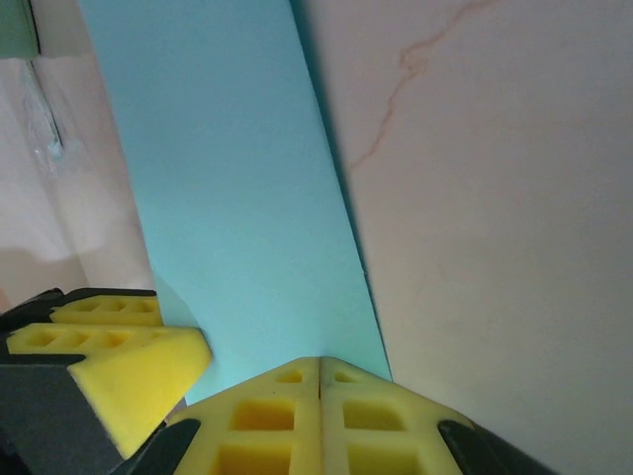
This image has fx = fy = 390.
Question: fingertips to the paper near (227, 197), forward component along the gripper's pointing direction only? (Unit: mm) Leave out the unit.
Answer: 24

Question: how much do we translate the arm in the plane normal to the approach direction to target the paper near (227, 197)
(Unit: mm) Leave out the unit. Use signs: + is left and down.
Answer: (24, -37)

